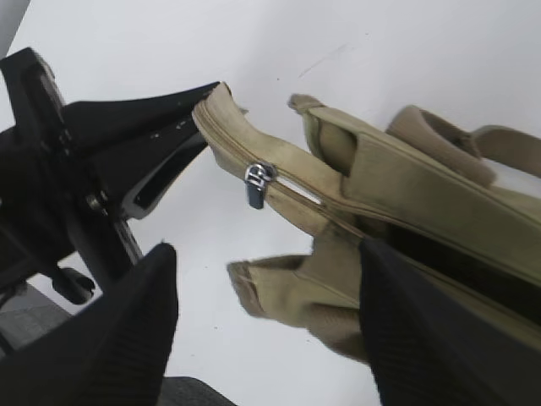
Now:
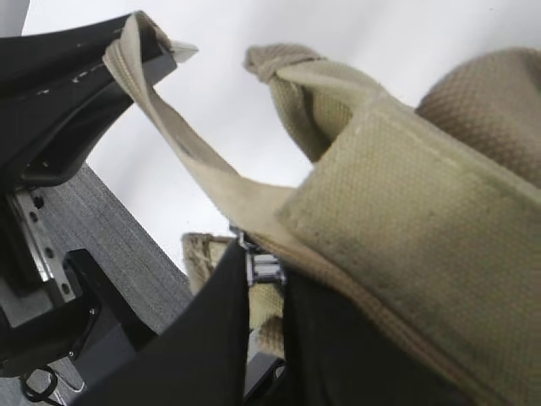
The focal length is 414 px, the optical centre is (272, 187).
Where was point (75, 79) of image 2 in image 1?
[180, 125]
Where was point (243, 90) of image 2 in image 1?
[209, 176]
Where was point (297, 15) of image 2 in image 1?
[252, 115]
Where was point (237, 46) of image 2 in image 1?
hidden
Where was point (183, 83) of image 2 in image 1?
hidden
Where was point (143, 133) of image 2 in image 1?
hidden
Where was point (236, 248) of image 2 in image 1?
on the gripper
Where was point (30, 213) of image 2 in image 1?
[130, 234]
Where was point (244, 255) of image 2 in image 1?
on the gripper
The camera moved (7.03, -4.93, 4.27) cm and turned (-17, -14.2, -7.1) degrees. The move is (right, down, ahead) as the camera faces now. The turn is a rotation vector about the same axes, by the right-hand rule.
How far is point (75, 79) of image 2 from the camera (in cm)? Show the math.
In image 1: (180, 125)
Lens distortion: small
Without the rotation = (180, 125) rotated by (17, 14.2, 7.1) degrees = (298, -13)
Shift in x = 298 - 75 = 223 px
Pixels from centre = 298 - 272 = 26 px
Depth = (focal length * move right - pixels from centre * move ahead) / shift = (414 * 7.03 - 26 * 4.27) / 223 = (2910.42 - 111.02) / 223 = 2799.4 / 223 = 12.6 cm
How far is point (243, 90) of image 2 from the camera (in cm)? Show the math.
In image 1: (209, 176)
Lens distortion: small
Without the rotation = (209, 176) rotated by (17, 14.2, 7.1) degrees = (322, 47)
Shift in x = 322 - 243 = 79 px
Pixels from centre = 322 - 272 = 50 px
Depth = (focal length * move right - pixels from centre * move ahead) / shift = (414 * 7.03 - 50 * 4.27) / 79 = (2910.42 - 213.5) / 79 = 2696.92 / 79 = 34.1 cm
